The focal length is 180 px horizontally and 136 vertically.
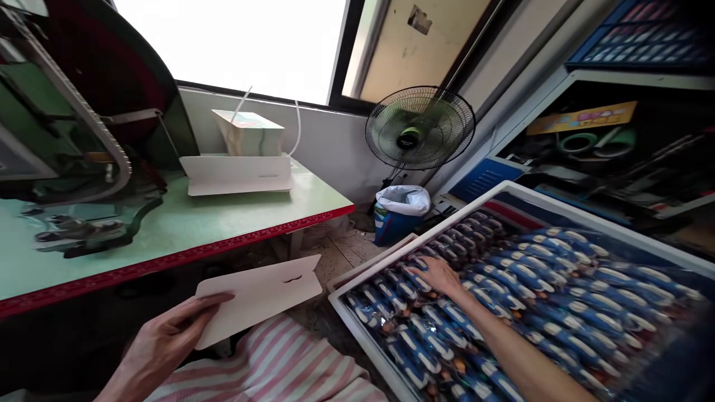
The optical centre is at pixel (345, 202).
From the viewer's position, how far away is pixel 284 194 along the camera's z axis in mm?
526

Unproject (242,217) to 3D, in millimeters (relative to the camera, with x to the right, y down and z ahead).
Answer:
(-242, 47, 411)

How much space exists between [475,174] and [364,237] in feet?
3.155

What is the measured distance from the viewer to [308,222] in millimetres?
472

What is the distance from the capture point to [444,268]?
0.465 m

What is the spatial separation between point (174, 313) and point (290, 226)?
25.4 centimetres

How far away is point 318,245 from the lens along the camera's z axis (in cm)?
125.8

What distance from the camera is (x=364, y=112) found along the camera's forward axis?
99.5 cm

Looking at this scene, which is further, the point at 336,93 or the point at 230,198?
the point at 336,93

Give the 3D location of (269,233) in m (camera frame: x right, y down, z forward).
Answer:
(-0.181, 0.096, 0.411)

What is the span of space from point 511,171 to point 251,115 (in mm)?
1293

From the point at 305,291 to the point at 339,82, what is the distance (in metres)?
1.083

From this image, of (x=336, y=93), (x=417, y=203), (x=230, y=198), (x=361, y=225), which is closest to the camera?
(x=230, y=198)

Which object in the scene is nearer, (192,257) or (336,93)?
(192,257)

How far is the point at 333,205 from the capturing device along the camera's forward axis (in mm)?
510

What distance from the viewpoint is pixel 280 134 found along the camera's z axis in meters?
0.557

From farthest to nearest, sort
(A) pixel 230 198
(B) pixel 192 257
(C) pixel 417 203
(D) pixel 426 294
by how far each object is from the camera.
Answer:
(C) pixel 417 203
(D) pixel 426 294
(A) pixel 230 198
(B) pixel 192 257

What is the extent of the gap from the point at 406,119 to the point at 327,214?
0.739 meters

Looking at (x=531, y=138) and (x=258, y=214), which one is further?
(x=531, y=138)

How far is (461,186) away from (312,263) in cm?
118.1

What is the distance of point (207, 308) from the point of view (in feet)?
0.883

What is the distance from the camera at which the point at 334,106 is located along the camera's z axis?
877mm

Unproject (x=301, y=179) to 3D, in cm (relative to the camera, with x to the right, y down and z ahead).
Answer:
(-15.3, -10.4, 60.3)
